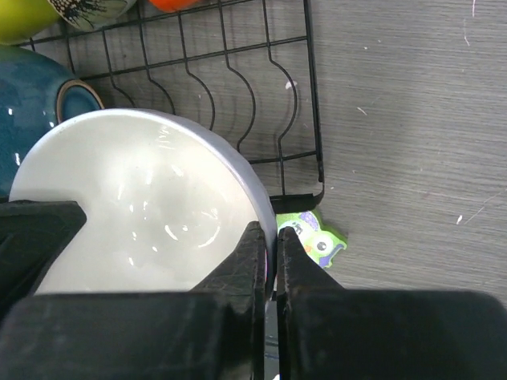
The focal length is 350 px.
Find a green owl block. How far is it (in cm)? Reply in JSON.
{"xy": [321, 240], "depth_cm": 29.9}
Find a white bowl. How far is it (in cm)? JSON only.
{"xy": [165, 187], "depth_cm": 17.8}
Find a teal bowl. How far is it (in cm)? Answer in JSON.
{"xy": [14, 93], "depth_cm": 21.9}
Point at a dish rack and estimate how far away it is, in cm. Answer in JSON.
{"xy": [210, 63], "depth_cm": 30.4}
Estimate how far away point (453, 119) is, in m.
0.283
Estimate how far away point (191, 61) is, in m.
0.306
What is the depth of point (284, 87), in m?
0.298
